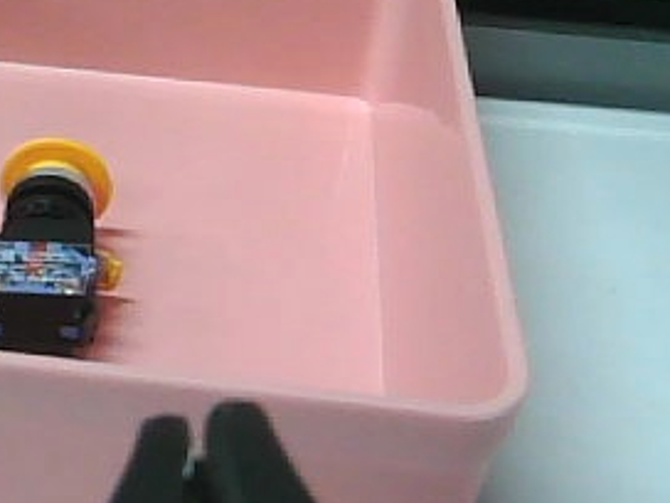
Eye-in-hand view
The depth of the spot at x=469, y=8 is 22 inches.
From the button at x=45, y=255 to the spot at x=134, y=376 it is 6 inches.
The camera sees the button at x=45, y=255 at a depth of 14 inches.
The spot at x=385, y=82 lies at roughly 20 inches from the camera.
The depth at the spot at x=134, y=376 is 9 inches.
